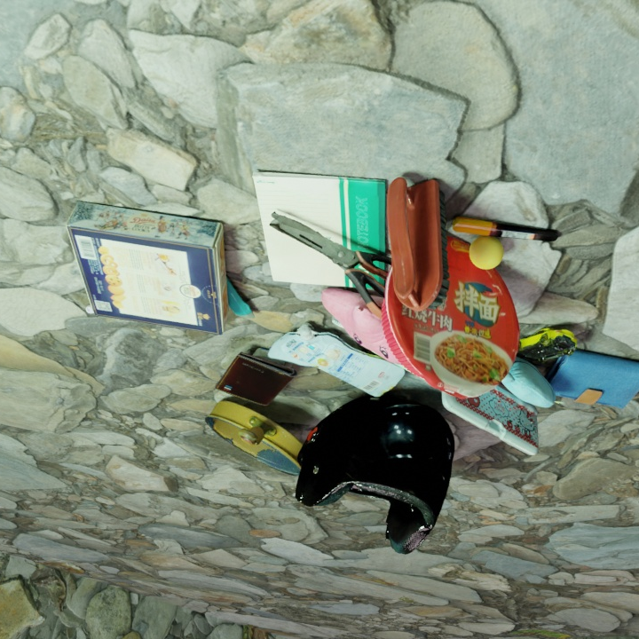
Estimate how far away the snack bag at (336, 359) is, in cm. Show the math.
Edges: (280, 337), (399, 382)
Physical span parallel to the image plane ≈ 19.1 cm
Span in the image = √((399 − 280)² + (382 − 337)²) = 127 px
Focal length ≈ 810 px
Distance from the camera = focal length × physical span / span in the image = 810 × 19.1 / 127 = 121.8 cm
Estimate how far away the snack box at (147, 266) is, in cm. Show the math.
Edges: (74, 255), (226, 277)
Physical span parallel to the image plane ≈ 19.8 cm
Span in the image = √((226 − 74)² + (277 − 255)²) = 154 px
Distance from the camera = focal length × physical span / span in the image = 810 × 19.8 / 154 = 104.1 cm
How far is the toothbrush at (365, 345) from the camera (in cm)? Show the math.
Edges: (333, 319), (401, 366)
Physical span parallel to the image plane ≈ 12.3 cm
Span in the image = √((401 − 333)² + (366 − 319)²) = 83 px
Distance from the camera = focal length × physical span / span in the image = 810 × 12.3 / 83 = 120.0 cm
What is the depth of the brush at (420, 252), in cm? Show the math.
Edges: (404, 178), (416, 311)
Physical span parallel to the image plane ≈ 14.4 cm
Span in the image = √((416 − 404)² + (311 − 178)²) = 134 px
Distance from the camera = focal length × physical span / span in the image = 810 × 14.4 / 134 = 87.0 cm
